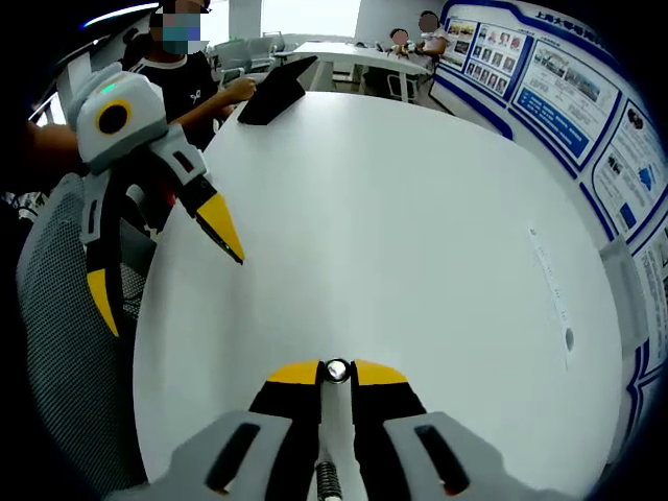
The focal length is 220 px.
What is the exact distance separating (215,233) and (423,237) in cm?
21.5

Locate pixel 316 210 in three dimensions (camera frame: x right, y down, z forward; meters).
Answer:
(-0.024, -0.054, 0.247)

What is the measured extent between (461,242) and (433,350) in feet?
0.474

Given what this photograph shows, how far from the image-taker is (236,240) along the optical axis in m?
0.130

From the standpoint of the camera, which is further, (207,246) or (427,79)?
(427,79)

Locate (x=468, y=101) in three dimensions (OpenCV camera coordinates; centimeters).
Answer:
(179.9, -216.3, 207.8)

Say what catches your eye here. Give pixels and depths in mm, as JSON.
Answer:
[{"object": "pin", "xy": [336, 370], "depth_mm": 112}]

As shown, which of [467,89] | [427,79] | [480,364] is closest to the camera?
[480,364]

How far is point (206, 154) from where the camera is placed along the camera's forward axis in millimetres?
294

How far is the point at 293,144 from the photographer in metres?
0.318

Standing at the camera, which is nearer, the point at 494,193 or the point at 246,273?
the point at 246,273

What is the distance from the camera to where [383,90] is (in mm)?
1731

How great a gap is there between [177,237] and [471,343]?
13.56 inches

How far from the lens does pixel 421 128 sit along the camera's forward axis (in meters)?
0.415

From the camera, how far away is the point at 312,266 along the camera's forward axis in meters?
0.210

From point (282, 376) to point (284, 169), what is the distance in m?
0.268

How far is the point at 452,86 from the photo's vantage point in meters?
2.279

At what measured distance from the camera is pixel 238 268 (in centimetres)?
20.0
